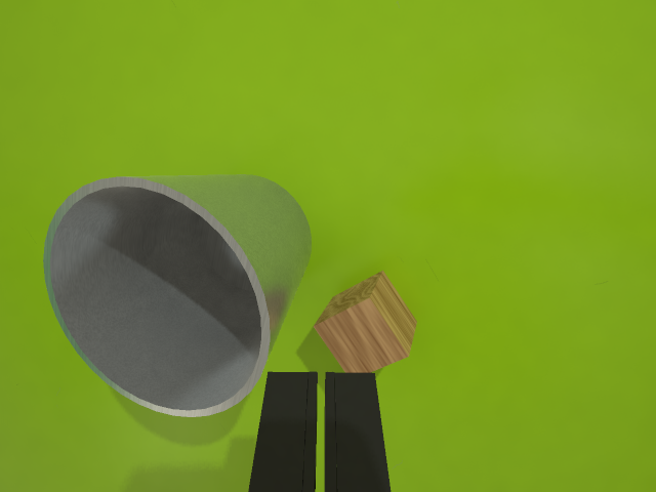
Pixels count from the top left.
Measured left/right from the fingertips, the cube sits 19 mm right.
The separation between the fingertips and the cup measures 122 mm.
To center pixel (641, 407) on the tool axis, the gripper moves 138 mm right and 66 mm down.
